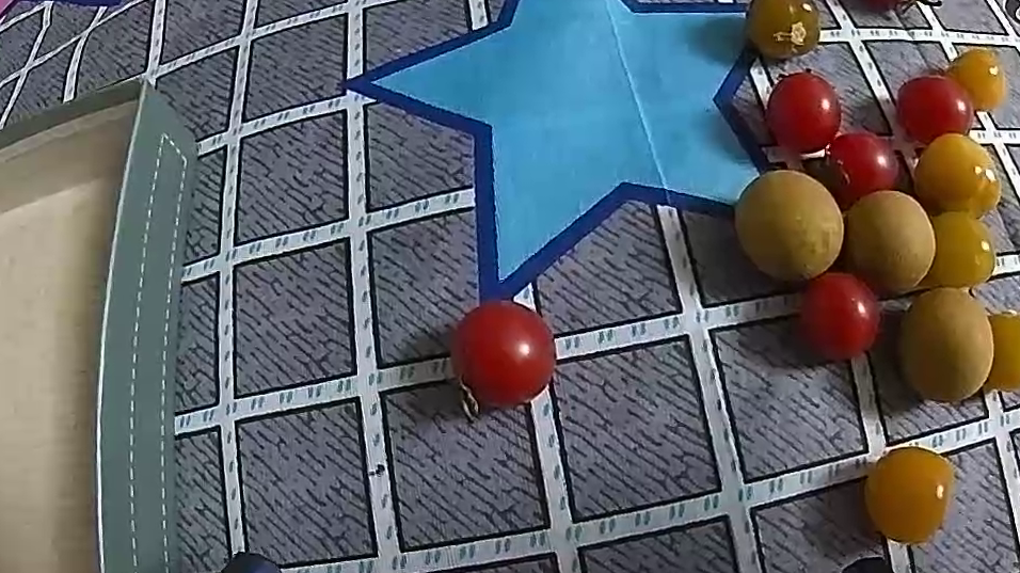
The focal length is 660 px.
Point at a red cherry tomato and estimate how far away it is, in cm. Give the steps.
Location: (505, 347)
Opposite edges: (503, 300), (503, 406)
Size in pixels = 406 - 300 = 106 px
Physical size ≈ 2.2 cm
Distance = focal length · physical size / size in pixels = 660 · 2.2 / 106 = 13.7 cm
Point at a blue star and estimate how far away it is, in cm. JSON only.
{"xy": [593, 96], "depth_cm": 17.1}
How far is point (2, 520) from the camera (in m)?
0.140
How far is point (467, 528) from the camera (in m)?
0.143
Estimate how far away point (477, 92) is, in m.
0.172
